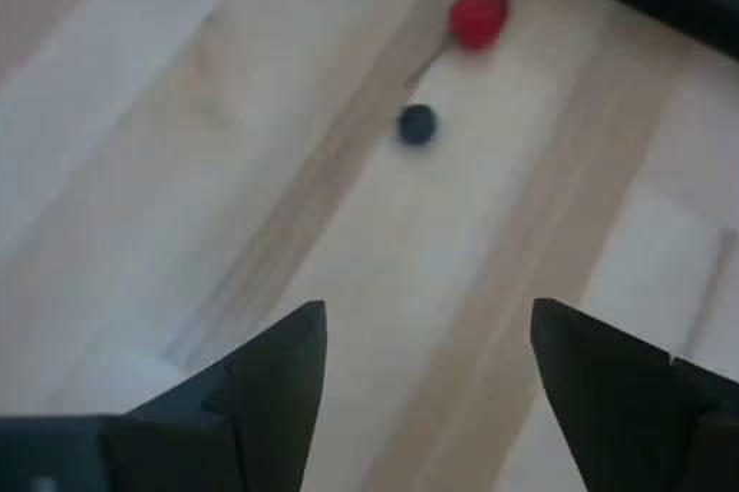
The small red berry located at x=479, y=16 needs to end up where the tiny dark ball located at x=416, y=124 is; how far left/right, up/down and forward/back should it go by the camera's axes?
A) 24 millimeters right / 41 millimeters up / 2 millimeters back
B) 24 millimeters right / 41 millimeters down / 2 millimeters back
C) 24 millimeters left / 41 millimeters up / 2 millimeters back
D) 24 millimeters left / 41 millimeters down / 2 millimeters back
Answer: D) 24 millimeters left / 41 millimeters down / 2 millimeters back
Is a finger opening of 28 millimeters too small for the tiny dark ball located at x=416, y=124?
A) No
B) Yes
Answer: A) No
